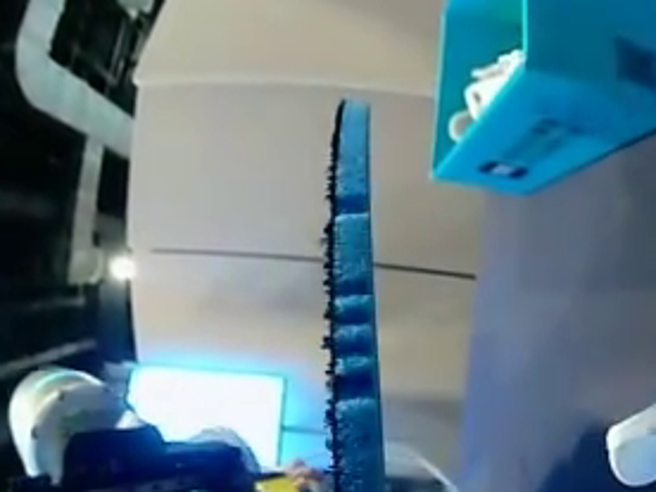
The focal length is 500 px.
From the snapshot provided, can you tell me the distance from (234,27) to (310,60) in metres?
0.369

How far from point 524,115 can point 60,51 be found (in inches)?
247.23

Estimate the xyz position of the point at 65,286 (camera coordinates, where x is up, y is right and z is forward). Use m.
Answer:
(-0.317, -3.341, 5.781)

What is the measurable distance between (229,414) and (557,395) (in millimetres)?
1595

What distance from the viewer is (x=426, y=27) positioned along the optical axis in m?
1.905

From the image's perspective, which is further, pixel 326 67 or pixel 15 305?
pixel 15 305

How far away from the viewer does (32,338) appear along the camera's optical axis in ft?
17.329

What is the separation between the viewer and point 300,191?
1.920m

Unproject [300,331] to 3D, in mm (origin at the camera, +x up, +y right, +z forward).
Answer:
(-347, -112, 2028)

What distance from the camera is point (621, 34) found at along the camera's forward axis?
13.39 inches

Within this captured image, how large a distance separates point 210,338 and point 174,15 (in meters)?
1.417

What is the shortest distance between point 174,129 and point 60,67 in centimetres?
461.8

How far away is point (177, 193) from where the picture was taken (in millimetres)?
1947

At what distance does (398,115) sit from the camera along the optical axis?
1836 millimetres

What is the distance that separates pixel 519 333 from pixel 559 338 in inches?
5.09

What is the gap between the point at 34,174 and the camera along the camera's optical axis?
516.9cm

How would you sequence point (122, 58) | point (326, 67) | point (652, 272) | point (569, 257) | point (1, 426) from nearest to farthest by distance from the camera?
point (652, 272), point (569, 257), point (326, 67), point (1, 426), point (122, 58)

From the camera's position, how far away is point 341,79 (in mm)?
1818

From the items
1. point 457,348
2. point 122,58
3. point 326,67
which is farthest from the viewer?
point 122,58

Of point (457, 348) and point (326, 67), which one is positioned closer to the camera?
point (326, 67)

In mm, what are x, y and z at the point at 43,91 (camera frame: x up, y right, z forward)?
(2029, -3282, 5046)

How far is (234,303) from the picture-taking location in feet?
6.645

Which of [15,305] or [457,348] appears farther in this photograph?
[15,305]
